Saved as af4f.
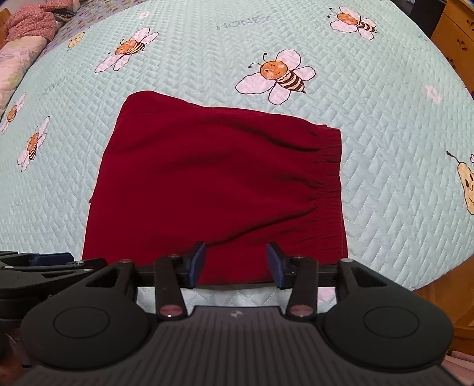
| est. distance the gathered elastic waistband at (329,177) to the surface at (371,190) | 7.2 cm |
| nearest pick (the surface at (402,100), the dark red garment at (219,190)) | The dark red garment at (219,190) |
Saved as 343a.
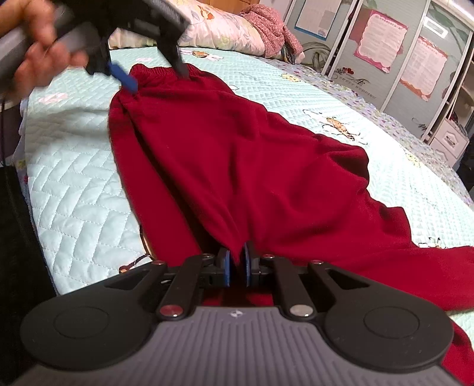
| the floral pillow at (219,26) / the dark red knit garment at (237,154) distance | 86.6 cm |
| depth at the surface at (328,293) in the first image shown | 19.6 cm |
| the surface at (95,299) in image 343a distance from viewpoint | 5.2 cm |
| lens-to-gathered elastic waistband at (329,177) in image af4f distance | 21.3 cm |
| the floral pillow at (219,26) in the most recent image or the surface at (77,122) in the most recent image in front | The surface at (77,122) in the most recent image |
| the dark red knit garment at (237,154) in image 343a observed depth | 18.1 cm |
